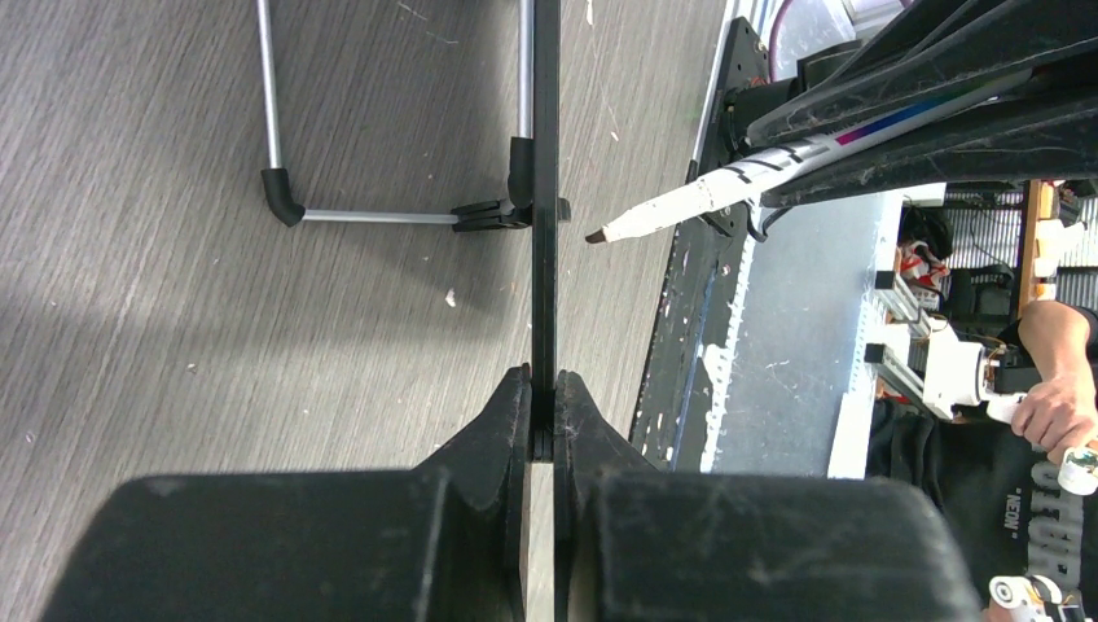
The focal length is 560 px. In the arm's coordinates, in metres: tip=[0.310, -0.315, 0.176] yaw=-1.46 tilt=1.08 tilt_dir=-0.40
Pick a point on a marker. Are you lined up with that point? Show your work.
Marker: pixel (756, 174)
Spot straight below the gripper: (317, 353)
Gap right in the image ≈ 0.037 m
Gap up in the image ≈ 0.054 m
Image right, in the arm's axes = (cos(yaw), sin(yaw)) = (cos(-1.46), sin(-1.46)) = (0.111, -0.994)
Image up, in the arm's axes = (-sin(yaw), cos(yaw)) = (0.994, 0.111)
Move = gap right × image right + gap up × image up = 0.037 × (0.111, -0.994) + 0.054 × (0.994, 0.111) = (0.058, -0.031) m
Target = tip + move = (0.310, -0.315) + (0.058, -0.031) = (0.368, -0.346) m
Length of the move = √(0.058² + (-0.031)²) = 0.066 m
Lined up (within 0.02 m)? 0.066 ≥ 0.02, so no
